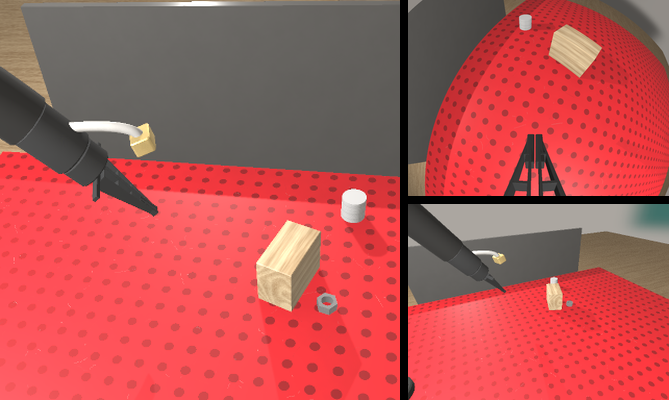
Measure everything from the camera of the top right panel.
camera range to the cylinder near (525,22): 25.8 centimetres.
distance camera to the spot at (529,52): 26.0 centimetres.
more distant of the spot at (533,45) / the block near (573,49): The spot at (533,45).
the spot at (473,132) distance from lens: 19.0 centimetres.
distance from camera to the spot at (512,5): 155.7 centimetres.
